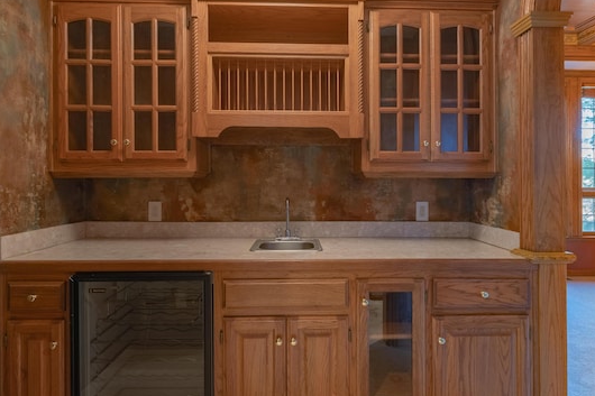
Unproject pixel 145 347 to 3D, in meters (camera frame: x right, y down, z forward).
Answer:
(-0.67, 0.66, 1.80)

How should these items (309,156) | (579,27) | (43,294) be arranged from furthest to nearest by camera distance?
(579,27) > (309,156) > (43,294)

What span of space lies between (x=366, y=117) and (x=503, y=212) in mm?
869

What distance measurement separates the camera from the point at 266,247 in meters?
2.32

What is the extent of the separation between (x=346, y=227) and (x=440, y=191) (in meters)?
0.64

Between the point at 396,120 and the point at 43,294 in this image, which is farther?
the point at 396,120

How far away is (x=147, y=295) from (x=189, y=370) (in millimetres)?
381

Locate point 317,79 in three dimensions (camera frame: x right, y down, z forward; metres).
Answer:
(0.11, -0.66, 2.30)

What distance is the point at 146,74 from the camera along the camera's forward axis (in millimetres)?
2122

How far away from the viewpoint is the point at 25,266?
1719 millimetres

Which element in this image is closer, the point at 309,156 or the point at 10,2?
the point at 10,2

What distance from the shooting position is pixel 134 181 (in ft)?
8.14

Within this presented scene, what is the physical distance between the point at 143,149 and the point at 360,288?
1.30 metres

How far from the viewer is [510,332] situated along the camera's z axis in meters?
1.84

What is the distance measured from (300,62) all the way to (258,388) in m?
1.61

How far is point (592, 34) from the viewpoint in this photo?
4.52 meters

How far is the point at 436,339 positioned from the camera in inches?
71.9

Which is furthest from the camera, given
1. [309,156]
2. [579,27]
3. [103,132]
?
[579,27]

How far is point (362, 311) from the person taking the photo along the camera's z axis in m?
1.81

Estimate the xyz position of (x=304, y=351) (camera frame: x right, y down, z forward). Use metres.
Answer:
(0.03, 0.67, 1.79)

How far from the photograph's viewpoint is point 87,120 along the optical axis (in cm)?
211

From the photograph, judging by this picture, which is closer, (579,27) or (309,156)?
(309,156)

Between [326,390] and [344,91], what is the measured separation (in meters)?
1.45
